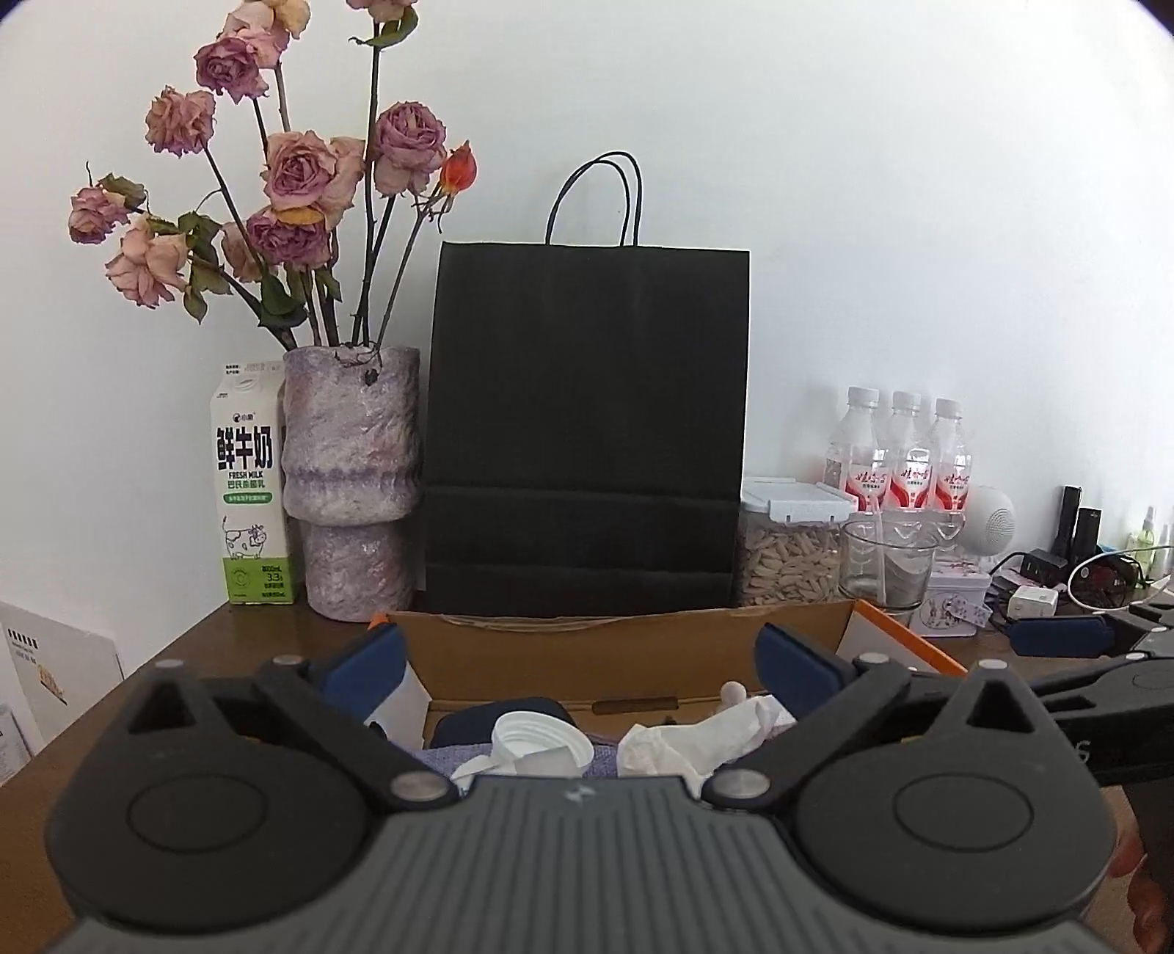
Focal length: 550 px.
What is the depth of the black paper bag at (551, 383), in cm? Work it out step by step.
True span ≈ 24.9 cm
Endpoints: (430, 377), (745, 394)
Span in pixels = √((745 − 430)² + (394 − 377)²) = 315 px
Depth = focal length × true span ÷ span in pixels = 550 × 24.9 ÷ 315 = 43.5 cm
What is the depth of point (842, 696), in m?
0.08
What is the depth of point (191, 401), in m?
0.52
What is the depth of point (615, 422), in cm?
42.7
